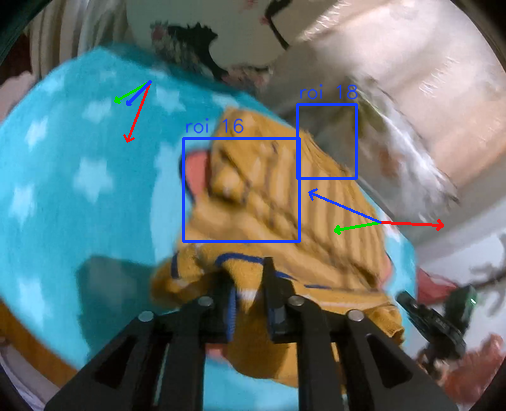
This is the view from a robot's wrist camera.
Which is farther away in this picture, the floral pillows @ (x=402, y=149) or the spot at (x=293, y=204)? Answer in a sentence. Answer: That would be the floral pillows @ (x=402, y=149).
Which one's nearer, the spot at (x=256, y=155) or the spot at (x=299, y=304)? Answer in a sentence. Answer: It looks like the spot at (x=299, y=304) is nearer.
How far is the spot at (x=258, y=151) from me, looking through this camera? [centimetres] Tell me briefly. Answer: 26.2 centimetres, roughly.
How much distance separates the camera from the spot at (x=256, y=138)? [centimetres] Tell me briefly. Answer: Estimated at 27.3 centimetres.
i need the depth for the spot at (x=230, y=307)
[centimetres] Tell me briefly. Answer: Roughly 7.5 centimetres from the viewpoint.
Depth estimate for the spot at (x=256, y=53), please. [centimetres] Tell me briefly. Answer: 23.8 centimetres, roughly.
